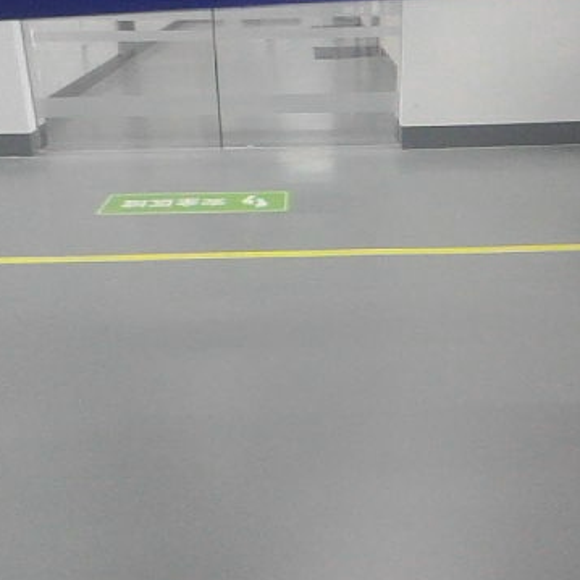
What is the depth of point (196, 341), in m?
2.162
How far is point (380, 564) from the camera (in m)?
1.359
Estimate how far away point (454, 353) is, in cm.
203.2
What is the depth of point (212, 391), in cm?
189.5
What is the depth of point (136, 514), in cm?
148.8
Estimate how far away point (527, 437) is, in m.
1.684
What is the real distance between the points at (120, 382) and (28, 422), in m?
0.240
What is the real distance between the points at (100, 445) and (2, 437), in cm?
23.0
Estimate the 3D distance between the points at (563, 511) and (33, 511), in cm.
99.2
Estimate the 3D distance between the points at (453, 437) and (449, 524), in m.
0.282
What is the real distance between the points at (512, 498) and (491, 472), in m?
0.080
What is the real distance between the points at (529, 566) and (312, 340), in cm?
96.0
